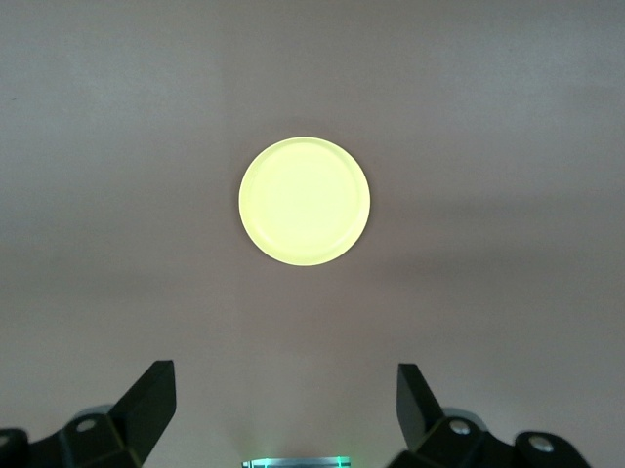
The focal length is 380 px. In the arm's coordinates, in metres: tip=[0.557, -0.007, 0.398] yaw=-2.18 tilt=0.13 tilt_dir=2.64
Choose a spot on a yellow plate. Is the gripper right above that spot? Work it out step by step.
Yellow plate: at (305, 202)
Spot straight below the gripper: (300, 209)
Gap right in the image ≈ 0.008 m
Gap up in the image ≈ 0.010 m
Image right, in the arm's axes = (cos(yaw), sin(yaw)) = (cos(-2.18), sin(-2.18)) = (-0.572, -0.820)
Image up, in the arm's axes = (-sin(yaw), cos(yaw)) = (0.820, -0.572)
Move = gap right × image right + gap up × image up = 0.008 × (-0.572, -0.820) + 0.010 × (0.820, -0.572) = (0.004, -0.012) m
Goal = tip + move = (0.557, -0.007) + (0.004, -0.012) = (0.561, -0.019) m
Length of the move = √(0.004² + (-0.012)²) = 0.013 m
Lined up (within 0.02 m)? 0.013 < 0.02, so yes
